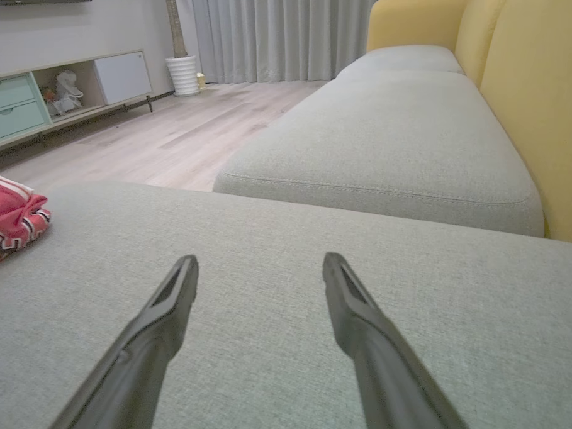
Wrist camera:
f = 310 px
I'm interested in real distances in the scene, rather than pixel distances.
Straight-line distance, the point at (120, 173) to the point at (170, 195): 128.9 cm.
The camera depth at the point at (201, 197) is 44.2 cm.
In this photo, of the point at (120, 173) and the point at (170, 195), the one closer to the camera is the point at (170, 195).
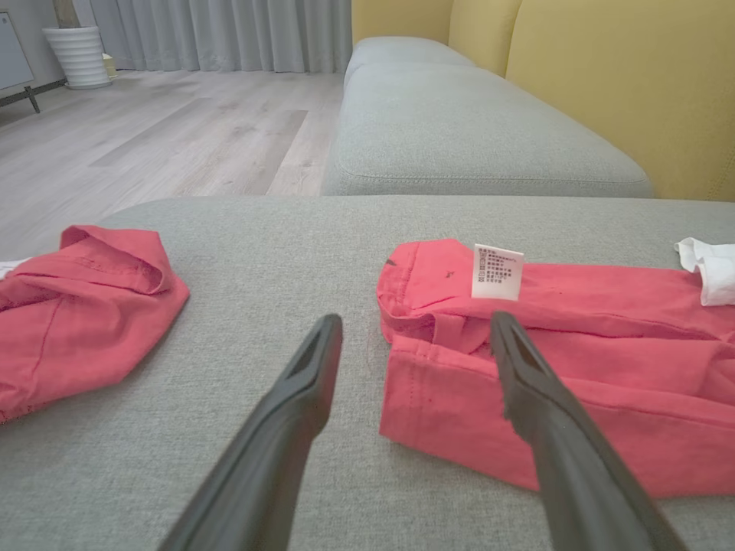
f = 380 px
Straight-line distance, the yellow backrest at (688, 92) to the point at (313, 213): 65.6 cm.
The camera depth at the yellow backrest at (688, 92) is 55.6 cm.
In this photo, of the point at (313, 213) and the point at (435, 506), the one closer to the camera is the point at (435, 506).
